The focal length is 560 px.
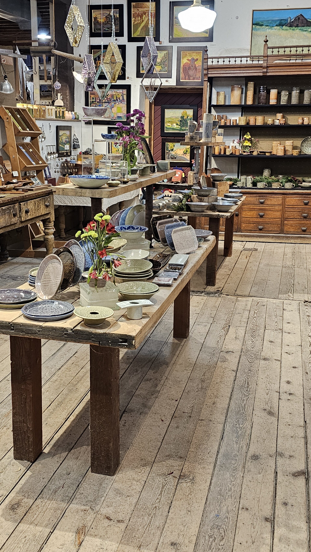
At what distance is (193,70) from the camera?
9261 millimetres

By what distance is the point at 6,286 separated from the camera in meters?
5.67

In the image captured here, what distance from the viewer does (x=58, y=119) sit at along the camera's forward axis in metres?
8.47

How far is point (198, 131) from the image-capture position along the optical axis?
625 cm

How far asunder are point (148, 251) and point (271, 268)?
351 cm

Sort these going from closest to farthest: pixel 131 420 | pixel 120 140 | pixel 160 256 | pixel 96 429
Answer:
pixel 96 429
pixel 131 420
pixel 160 256
pixel 120 140

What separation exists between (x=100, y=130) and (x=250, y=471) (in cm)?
821

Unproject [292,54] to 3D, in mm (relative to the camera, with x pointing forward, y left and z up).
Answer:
(8503, -2086, 3377)

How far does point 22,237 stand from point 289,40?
205 inches

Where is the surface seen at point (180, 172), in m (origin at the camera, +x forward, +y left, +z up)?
(7.72, -0.35, 1.44)

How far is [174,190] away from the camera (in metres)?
7.32

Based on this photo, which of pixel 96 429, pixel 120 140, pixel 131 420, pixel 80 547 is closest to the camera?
pixel 80 547

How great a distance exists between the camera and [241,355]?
13.4 ft

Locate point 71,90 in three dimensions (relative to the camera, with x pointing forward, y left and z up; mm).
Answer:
(9722, 1467, 3258)

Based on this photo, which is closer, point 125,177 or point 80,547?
point 80,547

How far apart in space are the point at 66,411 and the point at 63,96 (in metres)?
7.66

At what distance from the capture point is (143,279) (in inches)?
125

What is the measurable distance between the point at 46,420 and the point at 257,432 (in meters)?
1.16

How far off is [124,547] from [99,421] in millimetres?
568

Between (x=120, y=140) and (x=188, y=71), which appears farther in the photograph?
(x=188, y=71)

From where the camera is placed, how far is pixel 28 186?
6437 mm

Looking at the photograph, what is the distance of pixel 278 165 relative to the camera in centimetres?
929

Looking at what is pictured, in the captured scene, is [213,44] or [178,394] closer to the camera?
[178,394]
